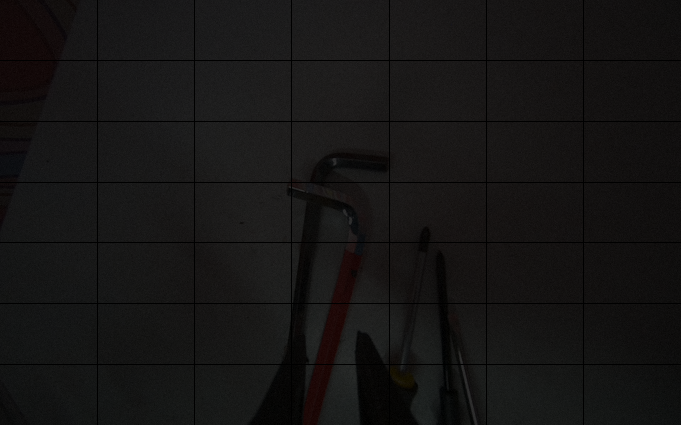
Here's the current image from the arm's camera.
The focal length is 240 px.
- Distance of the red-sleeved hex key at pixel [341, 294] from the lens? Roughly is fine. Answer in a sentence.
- In this image, the depth of the red-sleeved hex key at pixel [341, 294] is roughly 14 cm.
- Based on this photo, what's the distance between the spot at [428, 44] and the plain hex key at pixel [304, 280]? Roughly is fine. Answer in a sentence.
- The straight-line distance between the spot at [428, 44] and the plain hex key at pixel [304, 280] is 15 cm.
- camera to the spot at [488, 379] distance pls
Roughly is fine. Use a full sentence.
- The camera's distance to the spot at [488, 379] comes out to 12 cm.
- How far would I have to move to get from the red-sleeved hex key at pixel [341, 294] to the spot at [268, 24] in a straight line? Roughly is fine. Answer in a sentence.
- A string stretched from the red-sleeved hex key at pixel [341, 294] to the spot at [268, 24] would measure 18 cm.
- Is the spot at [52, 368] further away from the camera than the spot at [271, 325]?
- Yes.
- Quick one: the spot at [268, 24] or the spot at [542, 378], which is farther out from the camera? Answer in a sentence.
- As for the spot at [542, 378] and the spot at [268, 24], the farther away is the spot at [268, 24].
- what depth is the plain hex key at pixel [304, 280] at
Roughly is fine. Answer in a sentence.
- The scene depth at the plain hex key at pixel [304, 280] is 15 cm.
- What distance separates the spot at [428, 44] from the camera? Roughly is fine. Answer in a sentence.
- The picture puts the spot at [428, 44] at a depth of 14 cm.
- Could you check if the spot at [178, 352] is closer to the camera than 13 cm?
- No.
